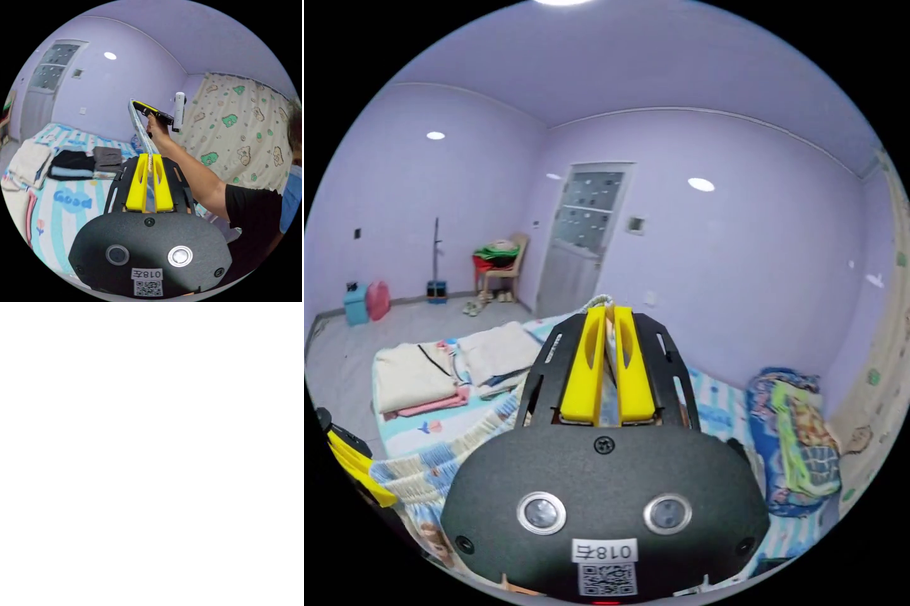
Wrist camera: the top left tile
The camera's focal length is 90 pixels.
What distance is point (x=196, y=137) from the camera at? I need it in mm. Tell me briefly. The distance from the camera to point (x=196, y=137) is 1732 millimetres.
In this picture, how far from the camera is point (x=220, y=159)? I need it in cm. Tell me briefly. The camera sees point (x=220, y=159) at a depth of 133.9 centimetres.
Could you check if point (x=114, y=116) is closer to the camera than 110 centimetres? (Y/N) N.
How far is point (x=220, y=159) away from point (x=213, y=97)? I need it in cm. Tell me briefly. Point (x=220, y=159) and point (x=213, y=97) are 142.1 centimetres apart.
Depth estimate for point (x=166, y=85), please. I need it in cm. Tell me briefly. From the lens, point (x=166, y=85) is about 194.7 centimetres away.
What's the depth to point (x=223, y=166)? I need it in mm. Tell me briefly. Looking through the camera, point (x=223, y=166) is about 1285 millimetres away.
